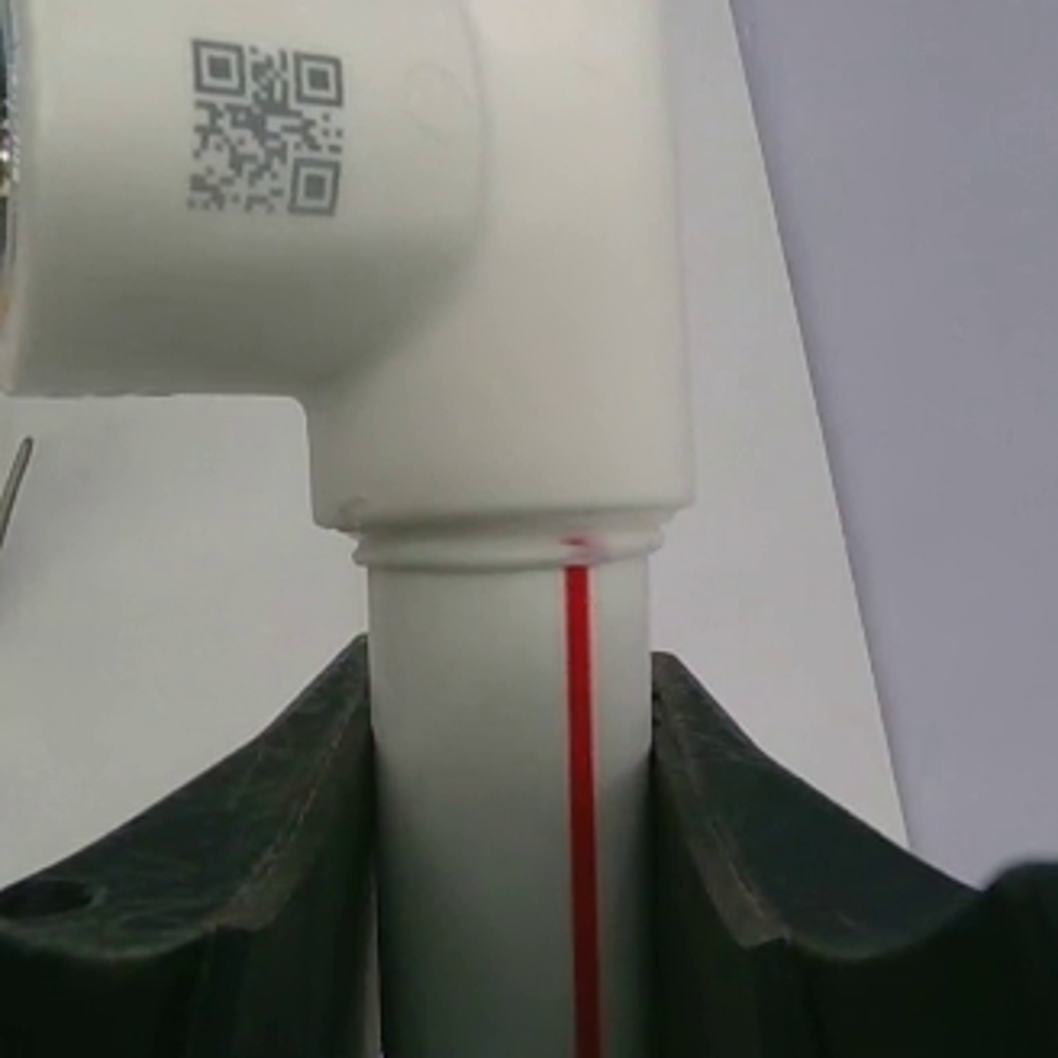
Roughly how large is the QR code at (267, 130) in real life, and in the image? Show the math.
True size ≈ 1.1 cm
Edges: (266, 210), (270, 49)
Size in pixels = √((270 - 266)² + (210 - 49)²) = 161 px
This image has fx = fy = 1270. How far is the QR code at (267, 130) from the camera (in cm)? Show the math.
Depth = focal length × true size / size in pixels = 1270 × 1.1 / 161 = 8.7 cm
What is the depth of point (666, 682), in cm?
12.6
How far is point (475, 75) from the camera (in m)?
0.094
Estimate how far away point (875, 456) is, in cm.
67.1
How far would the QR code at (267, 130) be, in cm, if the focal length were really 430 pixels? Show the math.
Depth = focal length × true size / size in pixels = 430 × 1.1 / 161 = 2.9 cm
